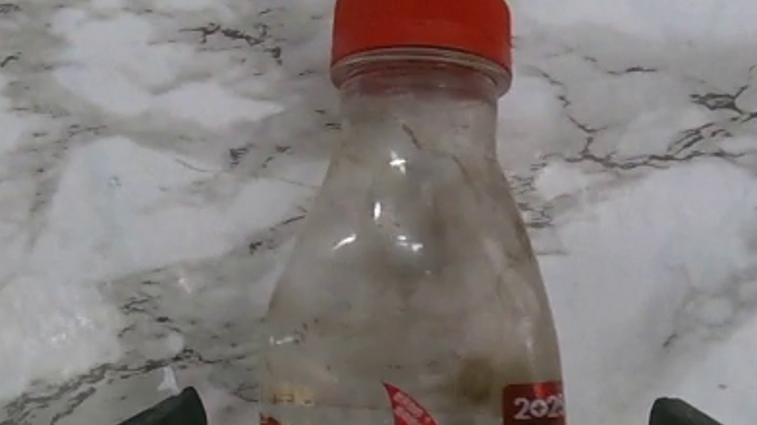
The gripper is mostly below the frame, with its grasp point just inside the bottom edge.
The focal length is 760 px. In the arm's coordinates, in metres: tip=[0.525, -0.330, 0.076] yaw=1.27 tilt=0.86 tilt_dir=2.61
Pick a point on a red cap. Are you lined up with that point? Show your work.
Red cap: pixel (400, 8)
Where the gripper would land if it went straight down: (384, 383)
Gap right in the picture ≈ -0.004 m
Gap up in the picture ≈ 0.079 m
Picture right, in the arm's axes = (cos(yaw), sin(yaw)) = (cos(1.27), sin(1.27)) = (0.296, 0.955)
Picture up, in the arm's axes = (-sin(yaw), cos(yaw)) = (-0.955, 0.296)
Move = gap right * picture right + gap up * picture up = -0.004 * (0.296, 0.955) + 0.079 * (-0.955, 0.296) = (-0.077, 0.020) m
New position = tip + move = (0.525, -0.330) + (-0.077, 0.020) = (0.448, -0.310) m
Distance to move = sqrt((-0.077)^2 + 0.020^2) = 0.080 m
Lined up (within 0.02 m)? 0.080 >= 0.02, so no
